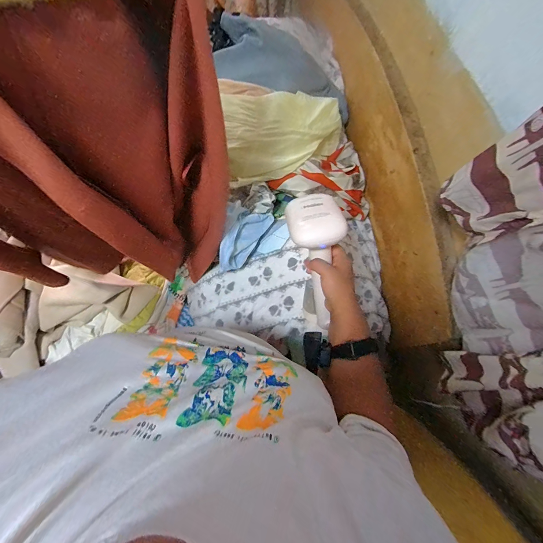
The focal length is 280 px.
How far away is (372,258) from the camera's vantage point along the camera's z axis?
2.766ft

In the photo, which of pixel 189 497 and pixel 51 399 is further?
pixel 51 399

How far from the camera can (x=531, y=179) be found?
0.379 m

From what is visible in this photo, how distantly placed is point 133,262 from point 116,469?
0.916 meters

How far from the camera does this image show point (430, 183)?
2.039 ft

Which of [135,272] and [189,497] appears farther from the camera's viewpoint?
[135,272]

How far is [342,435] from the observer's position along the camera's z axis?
0.286 meters

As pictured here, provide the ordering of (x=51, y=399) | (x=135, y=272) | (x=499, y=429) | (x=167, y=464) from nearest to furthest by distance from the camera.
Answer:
(x=167, y=464), (x=51, y=399), (x=499, y=429), (x=135, y=272)

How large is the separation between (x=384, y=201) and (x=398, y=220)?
0.082 metres

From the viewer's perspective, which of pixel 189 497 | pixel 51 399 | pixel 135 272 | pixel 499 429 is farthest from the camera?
pixel 135 272

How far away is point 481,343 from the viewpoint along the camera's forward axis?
1.843 ft

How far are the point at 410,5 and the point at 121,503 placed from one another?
976 mm

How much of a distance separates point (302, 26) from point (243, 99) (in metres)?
0.450

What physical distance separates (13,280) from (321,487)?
100.1 centimetres

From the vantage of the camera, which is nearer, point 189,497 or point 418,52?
point 189,497

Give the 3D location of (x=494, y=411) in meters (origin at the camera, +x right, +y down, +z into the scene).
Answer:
(0.404, 0.253, 0.499)

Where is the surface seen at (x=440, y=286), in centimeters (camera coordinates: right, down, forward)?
(38.2, 3.4, 62.3)

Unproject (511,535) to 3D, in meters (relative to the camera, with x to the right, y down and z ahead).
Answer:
(0.379, 0.416, 0.435)

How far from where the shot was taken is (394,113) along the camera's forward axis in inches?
27.01

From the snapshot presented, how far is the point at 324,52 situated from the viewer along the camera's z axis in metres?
0.929

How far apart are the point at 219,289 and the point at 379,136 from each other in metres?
0.610

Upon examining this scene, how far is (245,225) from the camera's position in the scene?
0.708 meters

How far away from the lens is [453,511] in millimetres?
551
